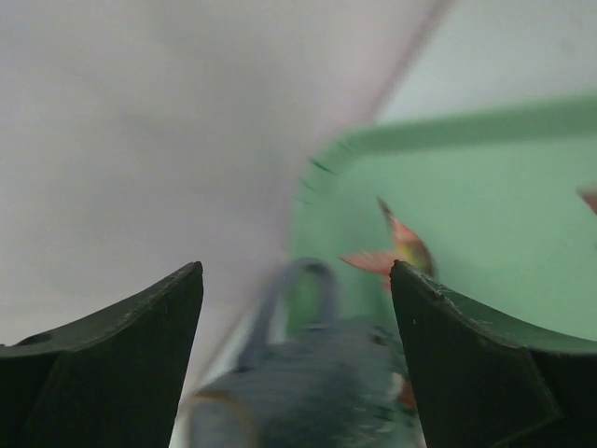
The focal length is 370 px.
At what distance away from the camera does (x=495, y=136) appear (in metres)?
0.144

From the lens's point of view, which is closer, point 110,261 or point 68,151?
point 68,151

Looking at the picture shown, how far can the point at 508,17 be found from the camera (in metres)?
0.148

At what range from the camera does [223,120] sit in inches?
5.87

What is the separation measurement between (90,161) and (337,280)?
0.411 feet

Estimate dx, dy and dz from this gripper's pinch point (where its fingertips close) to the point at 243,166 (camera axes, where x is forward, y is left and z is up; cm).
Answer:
(2.2, 2.5, 4.6)

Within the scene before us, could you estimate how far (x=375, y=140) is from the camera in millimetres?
174

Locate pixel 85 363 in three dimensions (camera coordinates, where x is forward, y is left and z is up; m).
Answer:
(0.069, 0.041, -0.026)

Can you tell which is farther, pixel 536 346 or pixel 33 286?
pixel 33 286

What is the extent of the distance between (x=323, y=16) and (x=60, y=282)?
0.520ft

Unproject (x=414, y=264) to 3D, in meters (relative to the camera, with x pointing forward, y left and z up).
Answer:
(0.165, -0.051, -0.017)

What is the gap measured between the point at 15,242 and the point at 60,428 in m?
0.104

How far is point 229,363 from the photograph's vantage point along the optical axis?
254 millimetres

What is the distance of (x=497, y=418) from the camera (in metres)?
0.071

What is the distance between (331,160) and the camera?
0.617 feet

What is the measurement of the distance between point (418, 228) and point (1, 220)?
0.545 ft

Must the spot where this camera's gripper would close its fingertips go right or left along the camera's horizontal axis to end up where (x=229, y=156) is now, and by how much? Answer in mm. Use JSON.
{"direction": "left", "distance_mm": 30}

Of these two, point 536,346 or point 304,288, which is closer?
point 536,346

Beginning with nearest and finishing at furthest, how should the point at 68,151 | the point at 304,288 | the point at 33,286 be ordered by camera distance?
1. the point at 68,151
2. the point at 33,286
3. the point at 304,288

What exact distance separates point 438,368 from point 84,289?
0.155 metres

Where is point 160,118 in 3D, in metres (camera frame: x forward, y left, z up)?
(0.135, 0.052, 0.041)

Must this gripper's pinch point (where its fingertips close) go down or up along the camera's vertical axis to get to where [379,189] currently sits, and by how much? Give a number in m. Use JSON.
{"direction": "up", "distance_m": 0.036}

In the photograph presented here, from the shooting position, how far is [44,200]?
5.30 inches

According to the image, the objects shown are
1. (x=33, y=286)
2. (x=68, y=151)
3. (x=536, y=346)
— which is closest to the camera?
(x=536, y=346)

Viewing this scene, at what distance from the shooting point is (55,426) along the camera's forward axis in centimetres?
6.4

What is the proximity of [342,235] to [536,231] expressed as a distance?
0.289ft

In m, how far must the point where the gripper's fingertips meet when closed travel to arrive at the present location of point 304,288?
0.052
